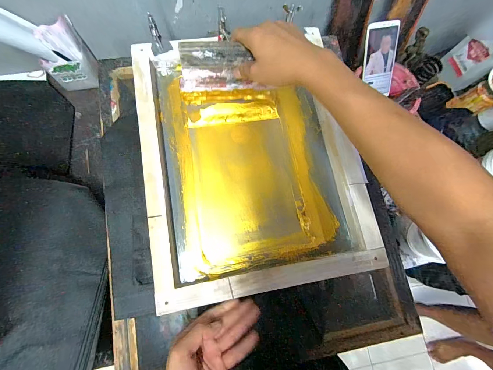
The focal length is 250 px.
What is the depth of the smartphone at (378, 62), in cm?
55.6
